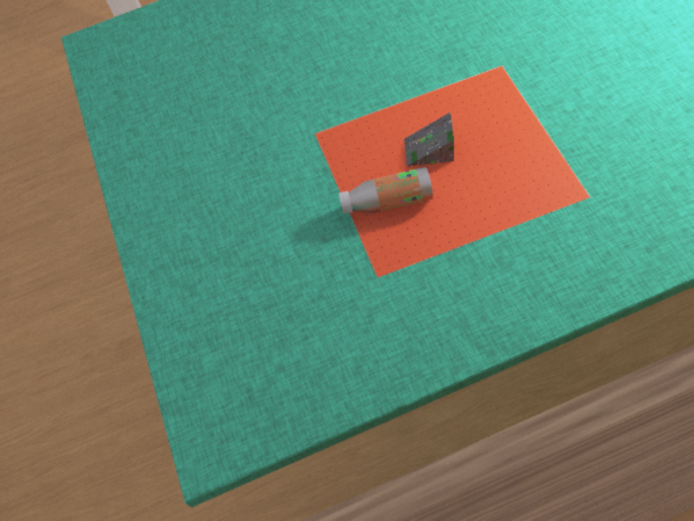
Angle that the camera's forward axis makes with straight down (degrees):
30°
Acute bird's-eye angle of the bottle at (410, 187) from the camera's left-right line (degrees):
11°
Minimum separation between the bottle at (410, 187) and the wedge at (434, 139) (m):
0.028 meters
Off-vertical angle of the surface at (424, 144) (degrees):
55°
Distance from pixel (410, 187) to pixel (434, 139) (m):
0.098 meters
